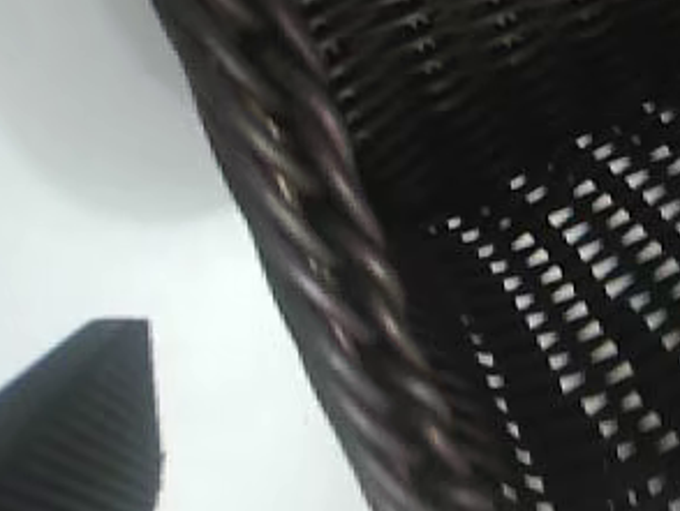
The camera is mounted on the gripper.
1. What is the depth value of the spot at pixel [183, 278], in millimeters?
252 millimeters
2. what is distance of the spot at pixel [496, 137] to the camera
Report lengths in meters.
0.263 meters
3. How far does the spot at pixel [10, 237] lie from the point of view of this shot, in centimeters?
23.5 centimeters
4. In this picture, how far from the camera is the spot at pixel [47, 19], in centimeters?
22.0 centimeters
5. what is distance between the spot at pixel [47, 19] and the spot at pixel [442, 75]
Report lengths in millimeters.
80 millimeters
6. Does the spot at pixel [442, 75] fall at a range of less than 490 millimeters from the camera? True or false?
True
